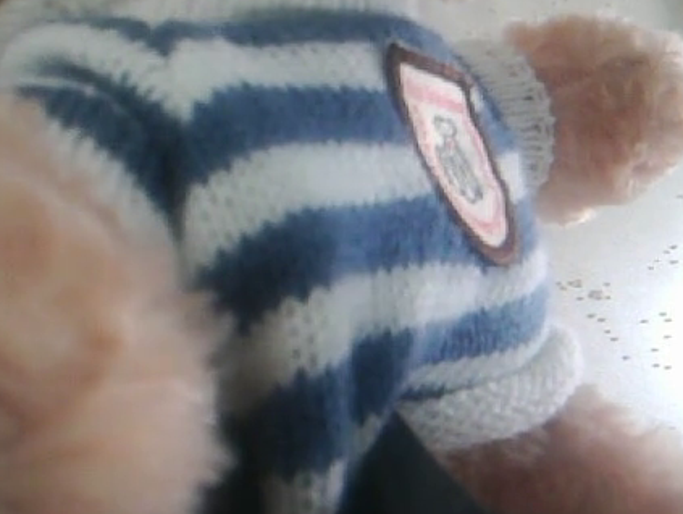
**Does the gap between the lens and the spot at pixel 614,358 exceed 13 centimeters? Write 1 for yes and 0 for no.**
1

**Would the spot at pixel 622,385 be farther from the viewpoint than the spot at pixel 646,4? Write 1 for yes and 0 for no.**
0

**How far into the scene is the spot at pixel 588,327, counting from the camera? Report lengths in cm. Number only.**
31.2

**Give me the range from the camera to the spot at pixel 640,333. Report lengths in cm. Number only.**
32.8

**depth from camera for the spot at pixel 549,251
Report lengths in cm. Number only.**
31.1

